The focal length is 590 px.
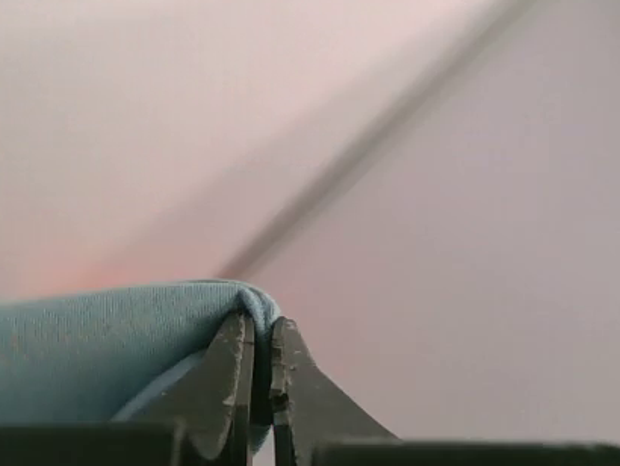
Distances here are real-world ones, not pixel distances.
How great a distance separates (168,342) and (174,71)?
434mm

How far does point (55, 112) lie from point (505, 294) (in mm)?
666

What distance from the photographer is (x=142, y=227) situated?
73.3cm

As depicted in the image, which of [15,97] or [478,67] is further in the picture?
[478,67]

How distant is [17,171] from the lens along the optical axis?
0.497 meters

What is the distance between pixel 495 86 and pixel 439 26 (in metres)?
0.141

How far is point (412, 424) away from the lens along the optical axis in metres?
0.914

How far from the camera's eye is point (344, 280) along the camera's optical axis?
0.964 m

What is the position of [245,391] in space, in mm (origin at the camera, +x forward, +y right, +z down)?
(95, -11, 26)

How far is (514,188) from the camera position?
885 millimetres

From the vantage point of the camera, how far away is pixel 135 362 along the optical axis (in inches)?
5.69

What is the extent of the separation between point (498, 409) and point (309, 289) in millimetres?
341

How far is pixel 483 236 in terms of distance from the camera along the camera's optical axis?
2.935 feet

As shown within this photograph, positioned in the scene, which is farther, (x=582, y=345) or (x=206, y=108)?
(x=582, y=345)

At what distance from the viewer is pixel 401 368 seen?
36.37 inches

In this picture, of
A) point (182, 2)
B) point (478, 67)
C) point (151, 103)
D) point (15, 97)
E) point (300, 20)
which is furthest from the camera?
point (478, 67)

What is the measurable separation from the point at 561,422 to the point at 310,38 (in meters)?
0.627

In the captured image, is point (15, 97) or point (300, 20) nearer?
point (15, 97)

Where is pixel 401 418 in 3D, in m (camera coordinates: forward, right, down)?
(0.920, 0.142, 0.289)

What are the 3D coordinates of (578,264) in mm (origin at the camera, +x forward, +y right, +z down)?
(848, 376, 44)

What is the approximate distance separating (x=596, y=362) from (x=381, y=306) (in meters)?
0.310

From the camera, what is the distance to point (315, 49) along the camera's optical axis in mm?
668

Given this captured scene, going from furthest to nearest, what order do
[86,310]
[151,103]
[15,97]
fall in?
[151,103], [15,97], [86,310]
